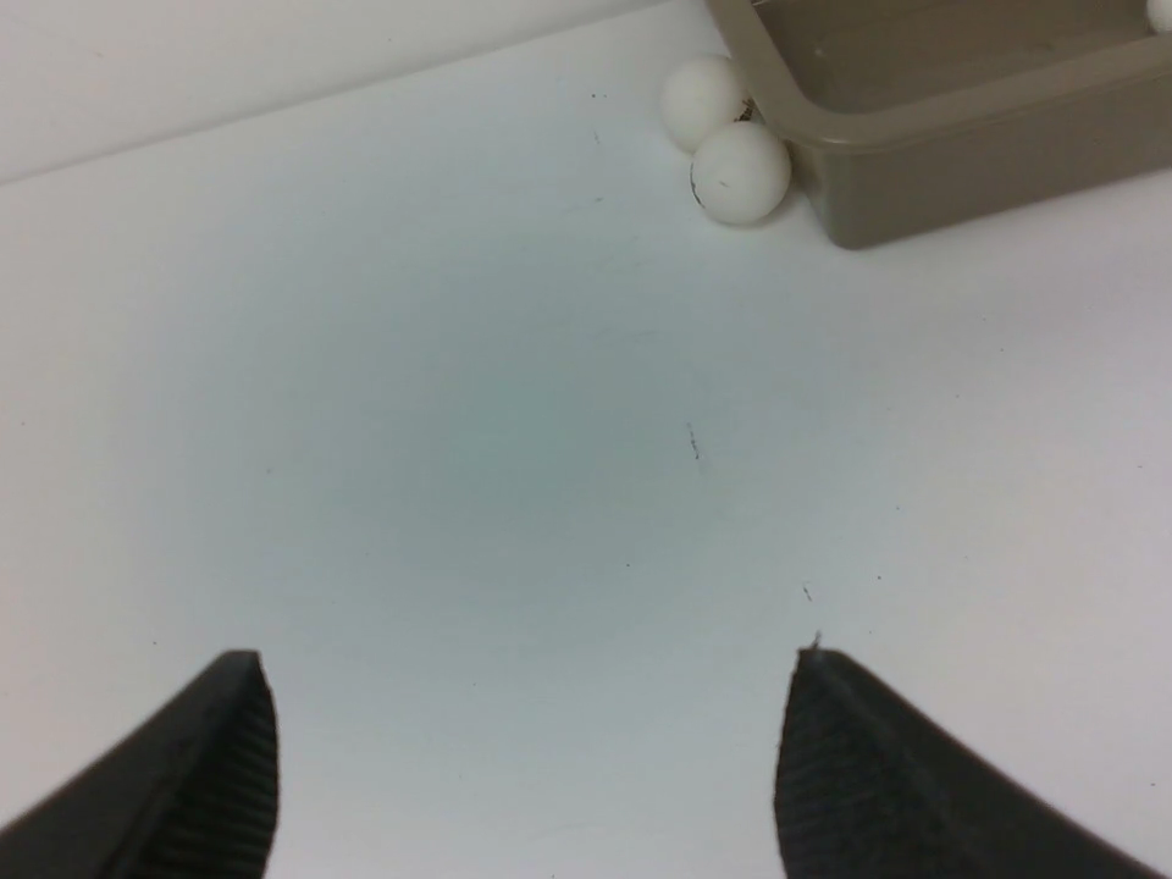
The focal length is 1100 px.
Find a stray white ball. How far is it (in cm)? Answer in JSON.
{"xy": [739, 178], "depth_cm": 43.2}
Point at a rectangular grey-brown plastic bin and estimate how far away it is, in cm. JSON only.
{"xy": [956, 108], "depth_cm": 35.1}
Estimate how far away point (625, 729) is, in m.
0.350
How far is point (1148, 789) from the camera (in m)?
0.316
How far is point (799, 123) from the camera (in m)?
0.357
